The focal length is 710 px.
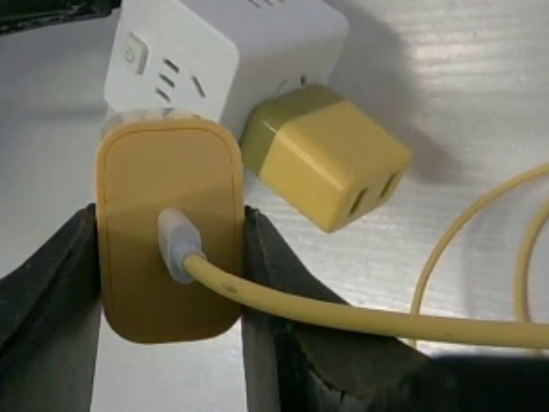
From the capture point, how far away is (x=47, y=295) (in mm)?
99

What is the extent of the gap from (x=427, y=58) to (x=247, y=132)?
0.079 meters

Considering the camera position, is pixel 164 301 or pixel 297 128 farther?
pixel 297 128

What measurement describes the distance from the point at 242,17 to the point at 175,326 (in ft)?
0.409

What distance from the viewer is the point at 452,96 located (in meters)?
0.269

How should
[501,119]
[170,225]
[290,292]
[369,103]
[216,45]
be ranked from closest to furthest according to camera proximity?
[290,292]
[170,225]
[216,45]
[501,119]
[369,103]

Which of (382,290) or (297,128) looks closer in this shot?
(297,128)

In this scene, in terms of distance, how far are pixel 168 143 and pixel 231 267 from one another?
0.029m

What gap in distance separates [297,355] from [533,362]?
0.047 metres

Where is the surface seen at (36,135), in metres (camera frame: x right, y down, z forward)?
(-0.132, -0.039, 0.381)

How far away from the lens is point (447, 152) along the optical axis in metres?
0.272

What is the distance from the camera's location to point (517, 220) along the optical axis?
262 millimetres

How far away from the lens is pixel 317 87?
259mm

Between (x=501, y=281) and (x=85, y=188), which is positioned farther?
(x=85, y=188)

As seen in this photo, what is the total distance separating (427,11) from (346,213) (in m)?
0.091

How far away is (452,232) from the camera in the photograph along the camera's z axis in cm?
27.2

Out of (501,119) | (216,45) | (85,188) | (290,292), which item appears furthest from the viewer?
(85,188)

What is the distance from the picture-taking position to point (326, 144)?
0.232 metres

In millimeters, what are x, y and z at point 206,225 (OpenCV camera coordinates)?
(-13, 4, 137)

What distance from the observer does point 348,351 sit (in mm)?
82

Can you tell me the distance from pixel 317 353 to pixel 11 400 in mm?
36

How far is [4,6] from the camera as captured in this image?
25.1cm

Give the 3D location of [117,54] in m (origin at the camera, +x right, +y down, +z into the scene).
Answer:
(-0.057, -0.055, 0.250)
